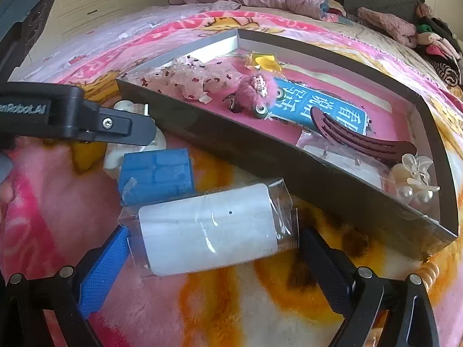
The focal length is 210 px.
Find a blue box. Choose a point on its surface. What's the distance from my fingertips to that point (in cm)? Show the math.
Where the fingertips would meet: at (217, 227), depth ≈ 12.9 cm
Blue box: at (156, 174), depth ≈ 11.2 cm
Forward = object depth - fingertip depth = 11.2 - 12.9 = -1.7 cm
Right of the fingertips ≈ -3.4 cm
Down from the fingertips ≈ -3.4 cm
Distance = √(forward² + right² + down²) = √((-1.7)² + (-3.4)² + (-3.4)²) = 5.1 cm
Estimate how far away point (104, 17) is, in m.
1.580
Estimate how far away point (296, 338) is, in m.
0.077
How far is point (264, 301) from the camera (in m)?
0.093
